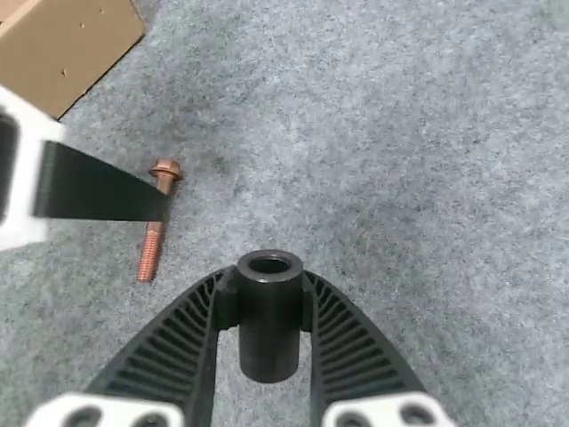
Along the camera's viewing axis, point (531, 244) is 8.6 inches out.
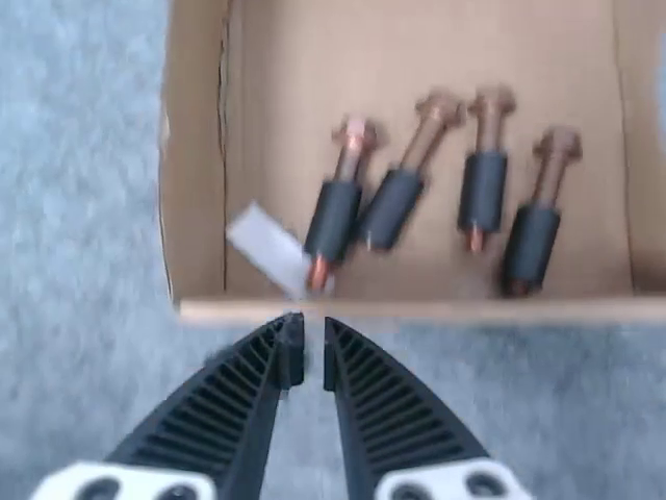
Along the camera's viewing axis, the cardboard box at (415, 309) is 5.6 inches out.
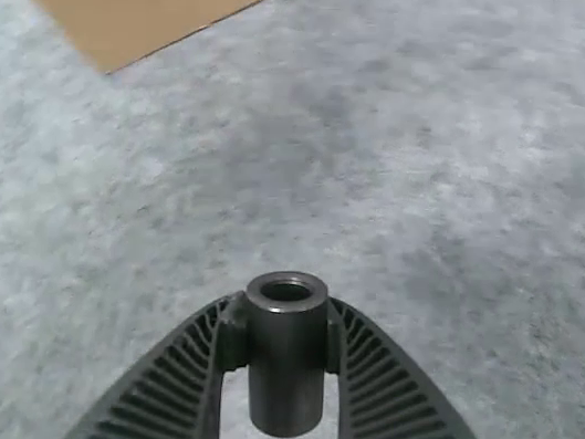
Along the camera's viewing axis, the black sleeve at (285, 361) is 4.3 inches out.
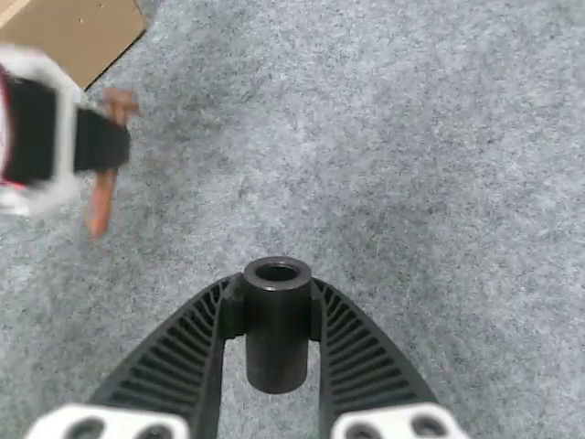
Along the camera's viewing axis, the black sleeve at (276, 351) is 4.5 inches out.
